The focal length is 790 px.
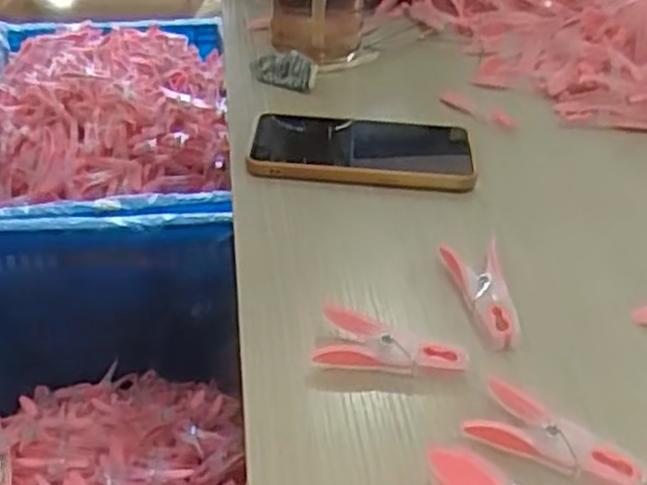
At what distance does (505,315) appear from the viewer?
427 millimetres

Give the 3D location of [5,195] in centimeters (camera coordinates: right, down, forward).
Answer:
(-47.7, -7.1, 116.9)

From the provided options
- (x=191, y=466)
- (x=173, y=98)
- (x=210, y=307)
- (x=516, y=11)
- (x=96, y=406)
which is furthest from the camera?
(x=173, y=98)

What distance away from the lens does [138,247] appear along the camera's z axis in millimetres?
1039

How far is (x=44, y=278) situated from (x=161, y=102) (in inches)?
14.00

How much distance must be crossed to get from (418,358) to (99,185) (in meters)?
0.834

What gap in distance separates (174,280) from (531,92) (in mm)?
592

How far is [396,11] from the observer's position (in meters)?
0.776

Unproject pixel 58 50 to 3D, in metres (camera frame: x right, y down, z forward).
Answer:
(-0.465, -0.337, 1.355)

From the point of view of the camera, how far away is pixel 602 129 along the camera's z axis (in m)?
0.615

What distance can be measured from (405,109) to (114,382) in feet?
2.322

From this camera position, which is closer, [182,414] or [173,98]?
[182,414]

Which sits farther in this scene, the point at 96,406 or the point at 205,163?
the point at 205,163

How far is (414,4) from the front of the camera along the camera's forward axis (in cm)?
78.6

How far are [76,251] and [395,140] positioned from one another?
1.987 feet

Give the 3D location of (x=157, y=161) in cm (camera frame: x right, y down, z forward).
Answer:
(-24.9, -12.2, 116.9)

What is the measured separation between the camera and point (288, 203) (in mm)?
521

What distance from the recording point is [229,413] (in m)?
1.019

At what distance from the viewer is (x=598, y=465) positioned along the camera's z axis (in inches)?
14.02

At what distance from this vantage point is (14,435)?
925 mm

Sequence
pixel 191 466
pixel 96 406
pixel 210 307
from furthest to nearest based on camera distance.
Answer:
pixel 210 307 > pixel 96 406 > pixel 191 466

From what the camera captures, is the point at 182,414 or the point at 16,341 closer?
the point at 182,414

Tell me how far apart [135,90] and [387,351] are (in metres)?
0.958
